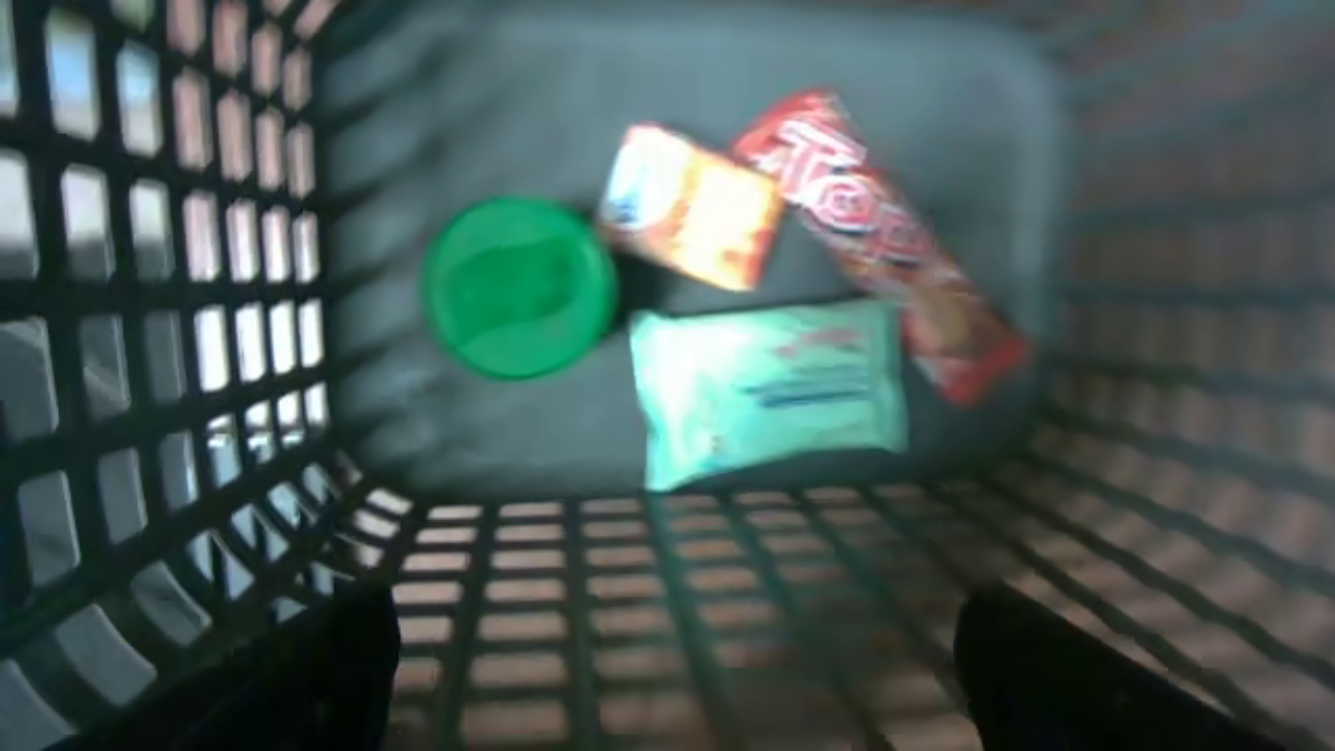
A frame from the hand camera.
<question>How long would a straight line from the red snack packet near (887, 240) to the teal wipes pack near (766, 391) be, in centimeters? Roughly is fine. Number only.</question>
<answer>9</answer>
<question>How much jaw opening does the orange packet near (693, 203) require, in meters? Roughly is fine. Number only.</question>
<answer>0.06</answer>
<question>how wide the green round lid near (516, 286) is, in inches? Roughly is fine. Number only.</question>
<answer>3</answer>
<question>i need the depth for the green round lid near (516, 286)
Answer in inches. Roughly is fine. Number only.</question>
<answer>9</answer>
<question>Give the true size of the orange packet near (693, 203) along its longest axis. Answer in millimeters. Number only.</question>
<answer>78</answer>
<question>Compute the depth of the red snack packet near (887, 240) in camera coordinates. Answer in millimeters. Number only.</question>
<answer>324</answer>
